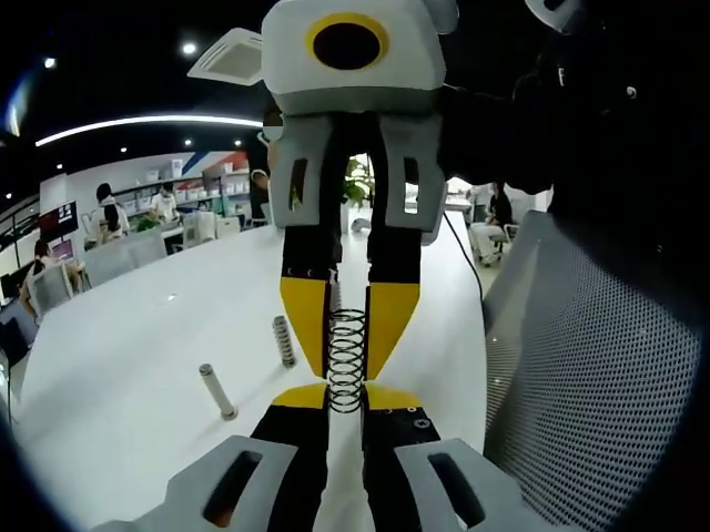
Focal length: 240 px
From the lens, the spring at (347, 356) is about 0.105 m away.
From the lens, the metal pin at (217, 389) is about 0.149 m away.
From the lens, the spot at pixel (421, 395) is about 0.185 m away.
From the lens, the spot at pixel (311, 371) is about 0.224 m away.
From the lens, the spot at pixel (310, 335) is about 0.098 m away.
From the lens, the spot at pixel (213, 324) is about 0.313 m away.
